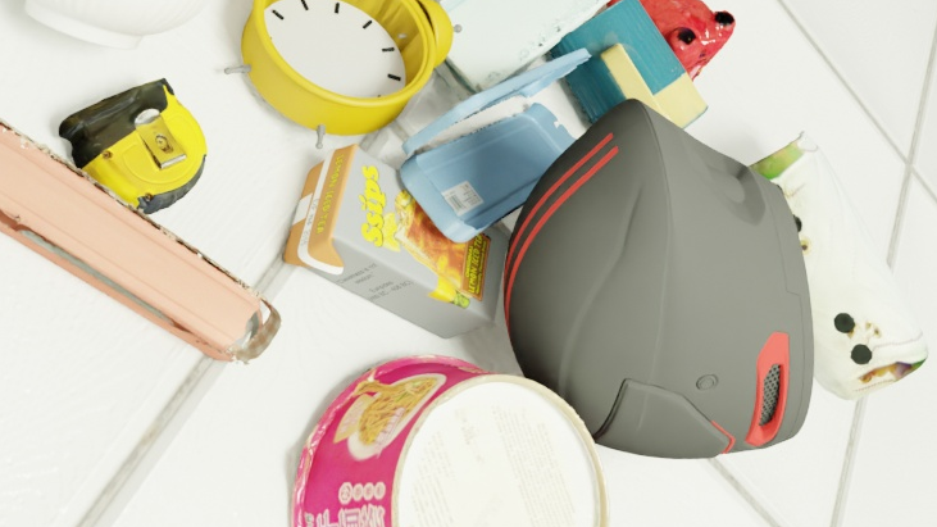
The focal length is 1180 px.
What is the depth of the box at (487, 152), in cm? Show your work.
Endpoints: (400, 180), (590, 54)
True size ≈ 14.7 cm
Apparent size = sqrt((590 - 400)^2 + (180 - 54)^2) = 228 px
Depth = focal length * true size / apparent size = 1180 * 14.7 / 228 = 76.1 cm
